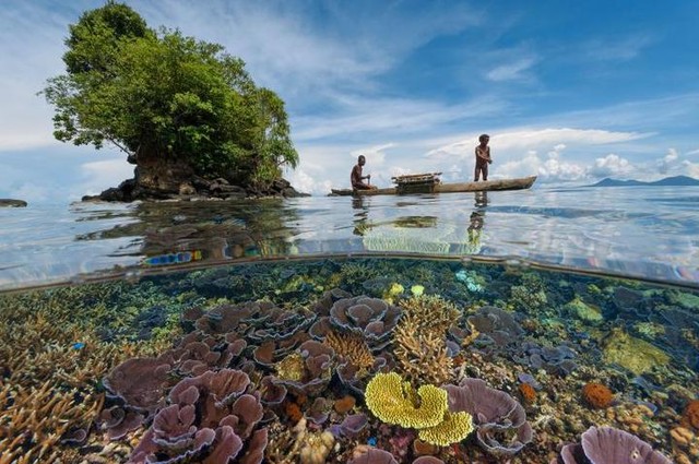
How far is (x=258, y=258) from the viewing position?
8531 mm

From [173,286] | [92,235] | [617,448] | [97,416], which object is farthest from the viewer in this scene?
[173,286]

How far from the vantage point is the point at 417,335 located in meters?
5.64

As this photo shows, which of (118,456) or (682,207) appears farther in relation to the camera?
(682,207)

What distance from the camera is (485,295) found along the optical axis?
9.62m

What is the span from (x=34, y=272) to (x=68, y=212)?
11.4m

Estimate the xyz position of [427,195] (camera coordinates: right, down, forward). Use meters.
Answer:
(3.93, -1.81, 15.72)

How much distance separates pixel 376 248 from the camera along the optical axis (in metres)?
8.45

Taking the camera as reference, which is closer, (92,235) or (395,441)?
(395,441)

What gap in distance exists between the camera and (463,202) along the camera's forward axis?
12070 millimetres

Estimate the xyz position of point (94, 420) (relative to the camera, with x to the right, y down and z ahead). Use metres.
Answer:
(-3.41, 2.53, 4.18)

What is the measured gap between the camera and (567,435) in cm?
420

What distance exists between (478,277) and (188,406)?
8867mm

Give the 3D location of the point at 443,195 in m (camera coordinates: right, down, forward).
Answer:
(4.59, -1.75, 15.16)

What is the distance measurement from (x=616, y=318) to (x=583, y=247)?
2269mm

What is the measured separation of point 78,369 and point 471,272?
10.4 meters

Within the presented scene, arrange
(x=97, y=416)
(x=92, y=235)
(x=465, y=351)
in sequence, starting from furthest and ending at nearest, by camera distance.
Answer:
(x=92, y=235) > (x=465, y=351) > (x=97, y=416)

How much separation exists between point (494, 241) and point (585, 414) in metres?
3.66

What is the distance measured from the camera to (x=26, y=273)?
22.0 ft

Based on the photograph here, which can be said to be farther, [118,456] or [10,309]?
[10,309]

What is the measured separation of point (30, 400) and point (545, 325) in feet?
31.1

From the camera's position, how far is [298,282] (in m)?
9.07

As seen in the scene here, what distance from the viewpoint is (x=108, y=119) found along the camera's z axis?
2530cm
